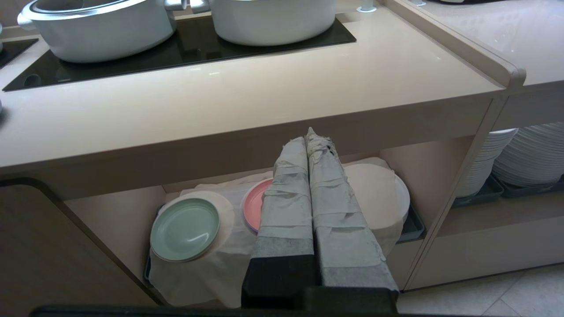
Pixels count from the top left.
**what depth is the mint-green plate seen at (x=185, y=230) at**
Roughly 78.7 centimetres.

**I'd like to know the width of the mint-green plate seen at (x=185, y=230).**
Roughly 19.0 centimetres.

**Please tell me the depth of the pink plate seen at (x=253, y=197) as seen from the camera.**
Roughly 84.3 centimetres.

